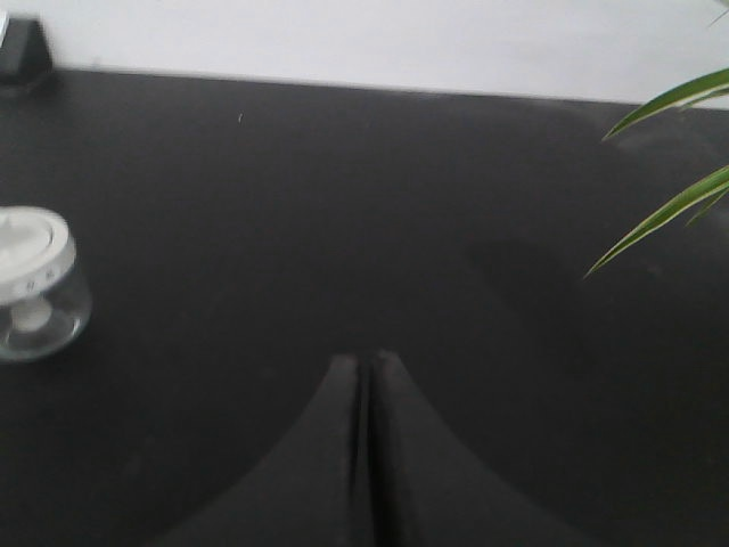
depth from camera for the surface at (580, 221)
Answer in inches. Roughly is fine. The surface at (580, 221) sits about 22 in away.
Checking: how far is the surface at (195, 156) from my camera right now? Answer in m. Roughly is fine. Approximately 0.61 m.
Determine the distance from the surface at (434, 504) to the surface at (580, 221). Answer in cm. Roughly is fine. Estimated: 55 cm.
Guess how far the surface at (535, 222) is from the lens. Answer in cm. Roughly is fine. The depth is 56 cm.
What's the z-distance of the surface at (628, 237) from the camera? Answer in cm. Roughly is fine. Roughly 45 cm from the viewpoint.
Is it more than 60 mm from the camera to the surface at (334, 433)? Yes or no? Yes.
